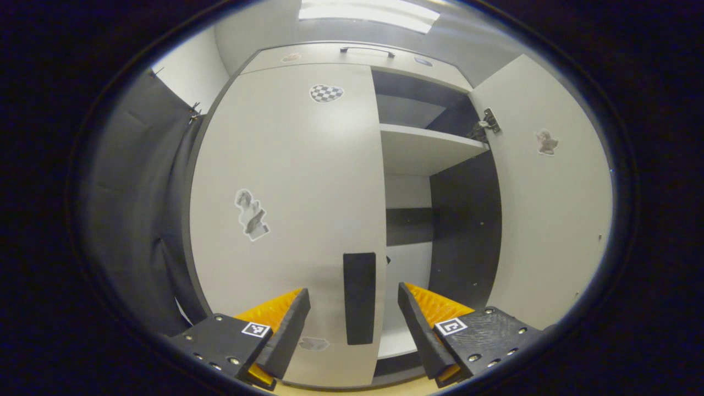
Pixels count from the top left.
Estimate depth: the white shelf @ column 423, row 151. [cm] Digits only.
29.4
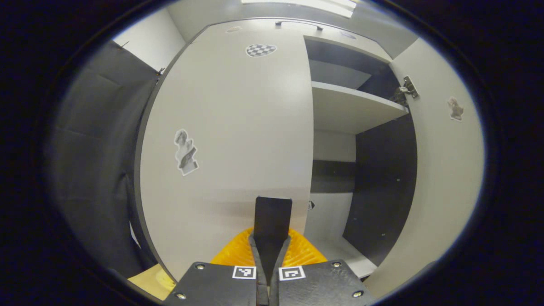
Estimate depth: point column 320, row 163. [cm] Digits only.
41.8
